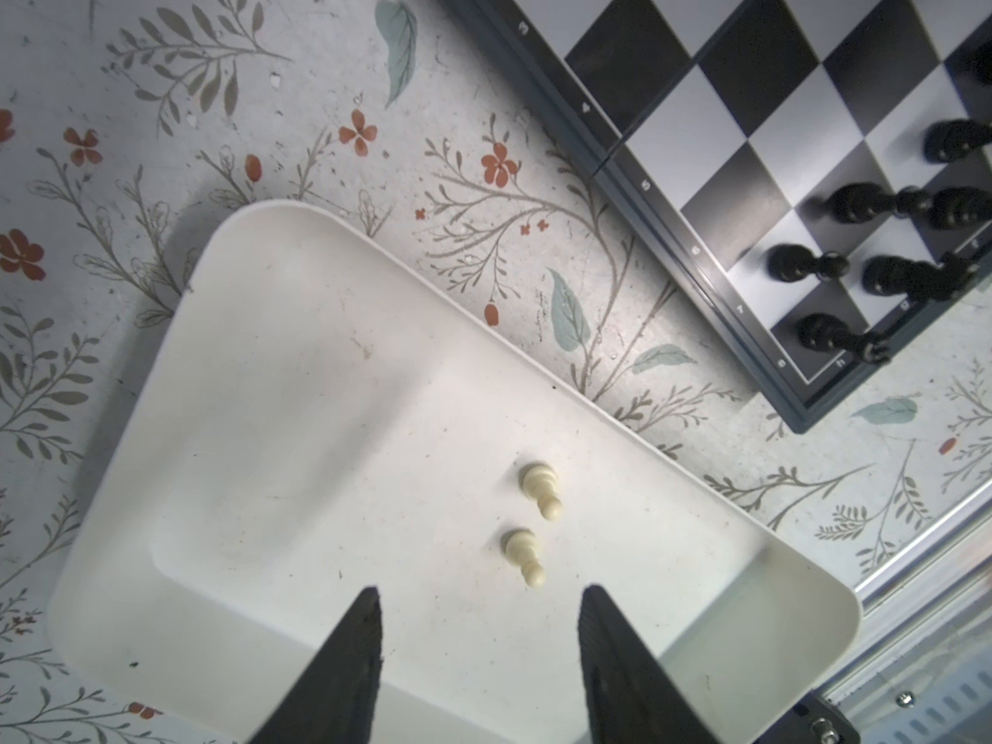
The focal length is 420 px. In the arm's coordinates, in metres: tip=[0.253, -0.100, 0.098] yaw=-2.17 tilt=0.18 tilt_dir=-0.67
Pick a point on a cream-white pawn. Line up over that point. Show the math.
Cream-white pawn: pixel (522, 546)
Spot straight below the gripper: (472, 441)
Error right in the picture ≈ 0.022 m
Error up in the picture ≈ -0.043 m
Picture right, in the arm's axes = (cos(yaw), sin(yaw)) = (cos(-2.17), sin(-2.17)) = (-0.564, -0.826)
Picture up, in the arm's axes = (-sin(yaw), cos(yaw)) = (0.826, -0.564)
Move = error right * picture right + error up * picture up = 0.022 * (-0.564, -0.826) + (-0.043) * (0.826, -0.564) = (-0.048, 0.006) m
Target = tip + move = (0.253, -0.100) + (-0.048, 0.006) = (0.205, -0.094) m
Length of the move = sqrt((-0.048)^2 + 0.006^2) = 0.048 m
Lined up already (within 0.02 m)? 0.048 >= 0.02, so no
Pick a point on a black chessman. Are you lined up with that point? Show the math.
Black chessman: pixel (795, 261)
Spot straight below the gripper: (472, 441)
Error right in the picture ≈ 0.106 m
Error up in the picture ≈ 0.070 m
Picture right, in the arm's axes = (cos(yaw), sin(yaw)) = (cos(-2.17), sin(-2.17)) = (-0.564, -0.826)
Picture up, in the arm's axes = (-sin(yaw), cos(yaw)) = (0.826, -0.564)
Move = error right * picture right + error up * picture up = 0.106 * (-0.564, -0.826) + 0.070 * (0.826, -0.564) = (-0.002, -0.127) m
Target = tip + move = (0.253, -0.100) + (-0.002, -0.127) = (0.251, -0.227) m
Length of the move = sqrt((-0.002)^2 + (-0.127)^2) = 0.127 m
Lined up (within 0.02 m)? 0.127 >= 0.02, so no
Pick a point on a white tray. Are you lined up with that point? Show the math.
White tray: pixel (340, 422)
Spot straight below the gripper: (472, 441)
Error right in the picture ≈ -0.054 m
Error up in the picture ≈ 0.009 m
Picture right, in the arm's axes = (cos(yaw), sin(yaw)) = (cos(-2.17), sin(-2.17)) = (-0.564, -0.826)
Picture up, in the arm's axes = (-sin(yaw), cos(yaw)) = (0.826, -0.564)
Move = error right * picture right + error up * picture up = -0.054 * (-0.564, -0.826) + 0.009 * (0.826, -0.564) = (0.038, 0.040) m
Target = tip + move = (0.253, -0.100) + (0.038, 0.040) = (0.291, -0.060) m
Length of the move = sqrt(0.038^2 + 0.040^2) = 0.055 m
Lined up (within 0.02 m)? 0.055 >= 0.02, so no
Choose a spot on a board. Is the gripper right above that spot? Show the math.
Board: pixel (721, 110)
Spot straight below the gripper: (472, 441)
Error right in the picture ≈ 0.077 m
Error up in the picture ≈ 0.112 m
Picture right, in the arm's axes = (cos(yaw), sin(yaw)) = (cos(-2.17), sin(-2.17)) = (-0.564, -0.826)
Picture up, in the arm's axes = (-sin(yaw), cos(yaw)) = (0.826, -0.564)
Move = error right * picture right + error up * picture up = 0.077 * (-0.564, -0.826) + 0.112 * (0.826, -0.564) = (0.049, -0.127) m
Target = tip + move = (0.253, -0.100) + (0.049, -0.127) = (0.302, -0.227) m
Length of the move = sqrt(0.049^2 + (-0.127)^2) = 0.136 m
Lined up (within 0.02 m)? 0.136 >= 0.02, so no
